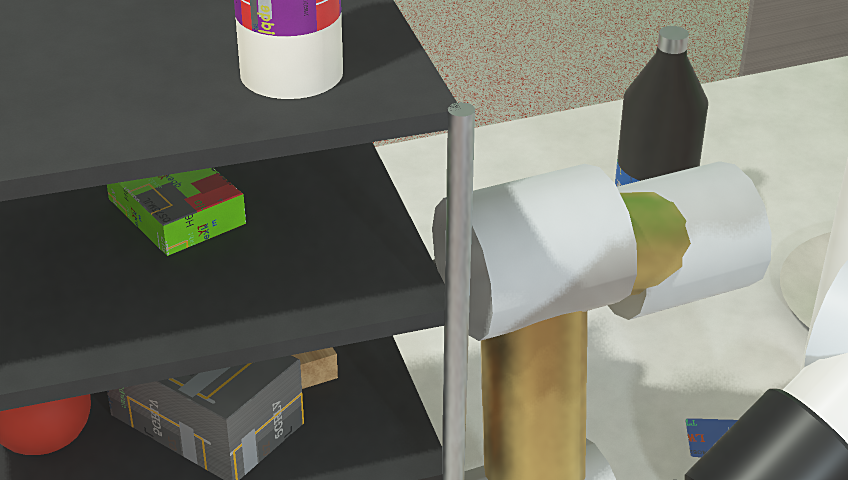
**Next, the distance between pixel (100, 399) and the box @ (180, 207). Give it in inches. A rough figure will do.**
Roughly 7 inches in a straight line.

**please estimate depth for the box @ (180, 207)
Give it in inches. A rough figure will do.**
37 inches from the camera.

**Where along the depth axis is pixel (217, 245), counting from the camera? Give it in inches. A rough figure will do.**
Roughly 37 inches from the viewpoint.

